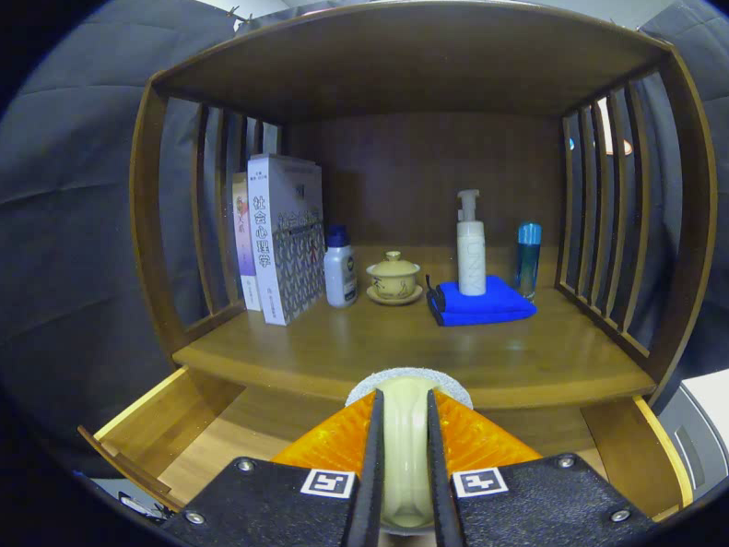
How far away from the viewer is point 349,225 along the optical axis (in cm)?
55.1

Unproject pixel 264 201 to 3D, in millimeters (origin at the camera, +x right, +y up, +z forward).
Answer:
(-125, 100, 350)

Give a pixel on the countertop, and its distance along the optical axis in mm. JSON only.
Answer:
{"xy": [543, 365], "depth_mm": 251}

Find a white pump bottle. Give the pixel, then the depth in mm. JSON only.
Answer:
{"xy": [471, 244], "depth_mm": 425}

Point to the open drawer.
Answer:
(156, 439)

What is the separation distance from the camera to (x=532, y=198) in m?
0.46

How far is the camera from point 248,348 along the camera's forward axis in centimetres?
33.5

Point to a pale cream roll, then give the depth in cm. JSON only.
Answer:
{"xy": [406, 448], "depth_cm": 9.8}

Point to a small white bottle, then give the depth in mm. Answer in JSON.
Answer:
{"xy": [339, 268], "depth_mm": 433}

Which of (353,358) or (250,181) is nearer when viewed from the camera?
(353,358)

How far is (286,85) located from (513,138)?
0.39m

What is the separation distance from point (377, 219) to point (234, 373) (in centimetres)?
37.8

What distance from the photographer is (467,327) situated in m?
0.36

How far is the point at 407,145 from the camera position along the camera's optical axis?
48.4cm

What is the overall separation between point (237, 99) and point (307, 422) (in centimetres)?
51.3

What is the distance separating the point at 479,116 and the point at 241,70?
399 mm

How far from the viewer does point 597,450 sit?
0.675ft

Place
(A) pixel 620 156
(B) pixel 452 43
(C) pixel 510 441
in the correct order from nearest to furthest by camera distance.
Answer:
(C) pixel 510 441 < (B) pixel 452 43 < (A) pixel 620 156

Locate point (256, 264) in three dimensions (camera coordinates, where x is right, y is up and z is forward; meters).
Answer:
(-0.142, 0.013, 0.378)

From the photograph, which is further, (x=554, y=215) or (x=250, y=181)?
(x=554, y=215)

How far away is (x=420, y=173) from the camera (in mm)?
493

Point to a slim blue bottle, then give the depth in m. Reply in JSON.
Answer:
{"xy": [528, 256], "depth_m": 0.397}

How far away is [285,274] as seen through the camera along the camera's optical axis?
399 mm
